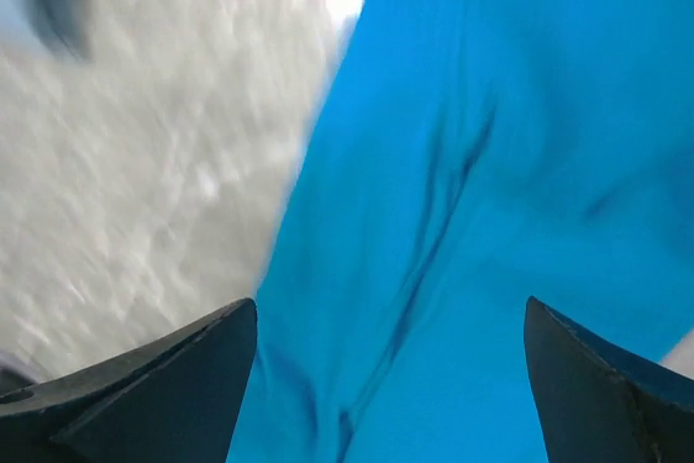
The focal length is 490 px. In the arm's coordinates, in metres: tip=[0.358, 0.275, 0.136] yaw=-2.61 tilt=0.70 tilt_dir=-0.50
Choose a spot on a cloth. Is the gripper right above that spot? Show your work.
Cloth: at (552, 130)
Spot straight below the gripper: (487, 228)
Gap right in the image ~ 0.029 m
Gap up in the image ~ 0.051 m
Image right, in the arm's axes = (cos(yaw), sin(yaw)) = (cos(-2.61), sin(-2.61)) = (-0.862, -0.507)
Image up, in the arm's axes = (-sin(yaw), cos(yaw)) = (0.507, -0.862)
Move = gap right * image right + gap up * image up = 0.029 * (-0.862, -0.507) + 0.051 * (0.507, -0.862) = (0.001, -0.059) m
Goal = tip + move = (0.358, 0.275) + (0.001, -0.059) = (0.359, 0.216) m
Distance to move = sqrt(0.001**2 + (-0.059)**2) = 0.059 m
Lined up (within 0.02 m)? 0.059 >= 0.02, so no
